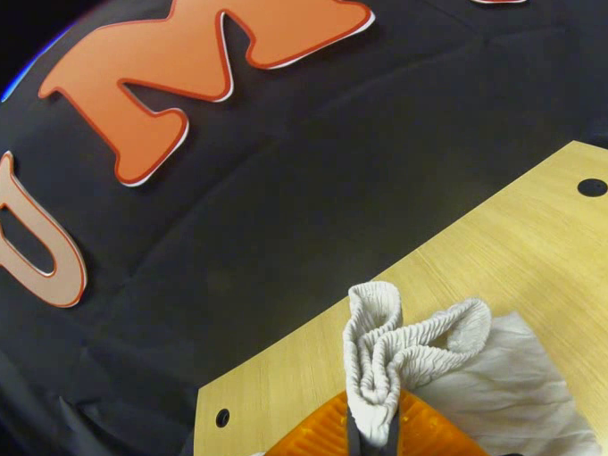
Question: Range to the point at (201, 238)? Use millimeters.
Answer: 399 mm

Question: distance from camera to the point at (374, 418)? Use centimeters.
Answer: 8.8 cm

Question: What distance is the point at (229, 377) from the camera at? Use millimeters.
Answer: 459 mm

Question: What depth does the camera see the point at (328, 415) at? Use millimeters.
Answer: 97 mm

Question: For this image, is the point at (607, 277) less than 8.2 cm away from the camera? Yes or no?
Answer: No

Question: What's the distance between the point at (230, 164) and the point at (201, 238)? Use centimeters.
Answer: 12.6 cm

